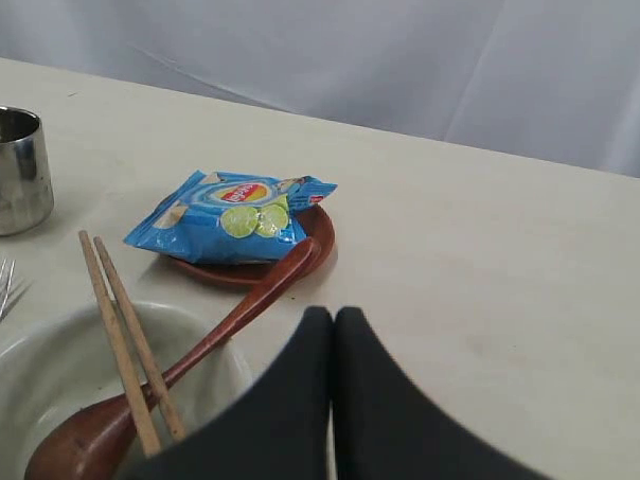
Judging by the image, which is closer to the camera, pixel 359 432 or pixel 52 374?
pixel 359 432

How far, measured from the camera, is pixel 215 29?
832mm

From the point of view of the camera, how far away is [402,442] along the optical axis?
0.07 meters

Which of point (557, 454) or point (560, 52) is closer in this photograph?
point (557, 454)

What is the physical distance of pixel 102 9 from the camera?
0.84 meters

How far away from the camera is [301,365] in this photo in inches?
3.51

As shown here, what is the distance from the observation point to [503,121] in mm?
839

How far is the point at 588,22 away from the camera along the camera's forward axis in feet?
2.44

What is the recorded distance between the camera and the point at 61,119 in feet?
1.86

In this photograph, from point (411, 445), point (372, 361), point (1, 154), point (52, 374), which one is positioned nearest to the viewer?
point (411, 445)

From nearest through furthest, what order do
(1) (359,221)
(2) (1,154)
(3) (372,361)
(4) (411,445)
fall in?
(4) (411,445) → (3) (372,361) → (2) (1,154) → (1) (359,221)

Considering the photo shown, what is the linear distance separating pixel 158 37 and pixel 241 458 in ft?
2.97

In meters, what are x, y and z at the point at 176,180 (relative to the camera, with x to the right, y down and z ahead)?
(-0.138, -0.057, 0.500)

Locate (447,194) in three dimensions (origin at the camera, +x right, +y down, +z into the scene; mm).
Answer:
(138, -49, 562)

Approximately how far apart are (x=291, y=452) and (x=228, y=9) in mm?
855

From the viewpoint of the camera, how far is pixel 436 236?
19.19 inches

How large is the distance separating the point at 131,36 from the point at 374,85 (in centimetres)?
40.9

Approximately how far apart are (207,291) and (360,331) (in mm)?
287

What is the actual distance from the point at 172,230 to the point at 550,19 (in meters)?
0.66

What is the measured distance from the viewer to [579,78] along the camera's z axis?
78.7cm

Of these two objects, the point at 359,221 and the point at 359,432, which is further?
the point at 359,221

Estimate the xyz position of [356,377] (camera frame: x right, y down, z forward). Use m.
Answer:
(0.006, 0.022, 0.086)

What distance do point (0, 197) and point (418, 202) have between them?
0.37m
